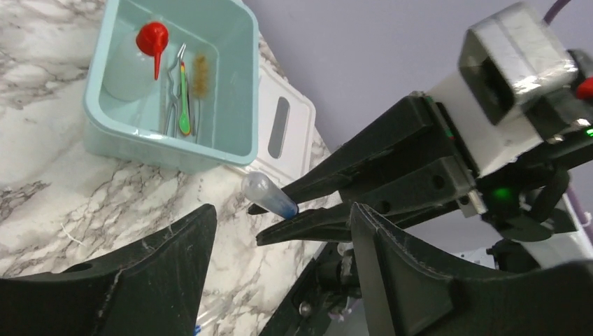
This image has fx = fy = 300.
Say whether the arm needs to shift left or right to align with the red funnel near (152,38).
left

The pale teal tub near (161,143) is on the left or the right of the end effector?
left

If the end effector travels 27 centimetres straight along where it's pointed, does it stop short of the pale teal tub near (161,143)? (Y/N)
N

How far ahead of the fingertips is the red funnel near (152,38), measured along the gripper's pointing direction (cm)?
28

